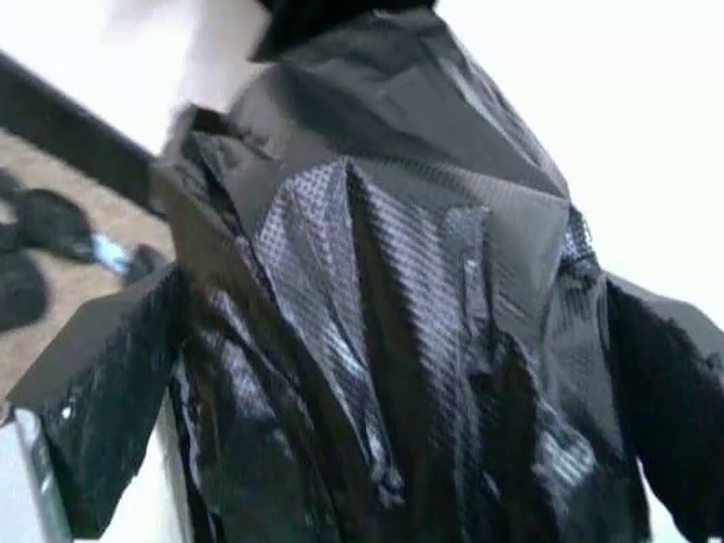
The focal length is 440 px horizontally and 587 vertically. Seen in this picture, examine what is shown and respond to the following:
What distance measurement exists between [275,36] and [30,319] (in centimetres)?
24.5

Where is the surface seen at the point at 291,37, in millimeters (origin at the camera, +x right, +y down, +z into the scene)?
(-56, -138, 343)

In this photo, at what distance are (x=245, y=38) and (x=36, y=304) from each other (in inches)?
9.90

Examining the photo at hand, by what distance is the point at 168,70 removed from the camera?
406 millimetres

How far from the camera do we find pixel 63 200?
0.389m

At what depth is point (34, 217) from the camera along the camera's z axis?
0.358m

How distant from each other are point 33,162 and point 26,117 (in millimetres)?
29

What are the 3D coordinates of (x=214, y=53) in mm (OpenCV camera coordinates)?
(-143, -157, 417)

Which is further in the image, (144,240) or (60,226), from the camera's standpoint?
(144,240)

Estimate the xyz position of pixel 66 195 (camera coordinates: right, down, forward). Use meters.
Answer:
(-0.274, -0.053, 0.394)

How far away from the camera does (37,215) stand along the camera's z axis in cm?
36.0

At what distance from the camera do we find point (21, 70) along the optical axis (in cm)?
35.3

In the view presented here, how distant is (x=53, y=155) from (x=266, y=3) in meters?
0.226

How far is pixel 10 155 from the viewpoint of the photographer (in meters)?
0.362

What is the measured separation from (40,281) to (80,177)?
0.114 meters

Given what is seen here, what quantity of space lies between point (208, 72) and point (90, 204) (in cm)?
14.9

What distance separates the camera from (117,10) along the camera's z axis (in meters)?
0.359

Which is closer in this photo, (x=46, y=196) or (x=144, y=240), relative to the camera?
(x=46, y=196)

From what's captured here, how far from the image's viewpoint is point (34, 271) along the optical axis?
33.7 centimetres

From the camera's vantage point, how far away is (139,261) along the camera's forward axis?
0.432m
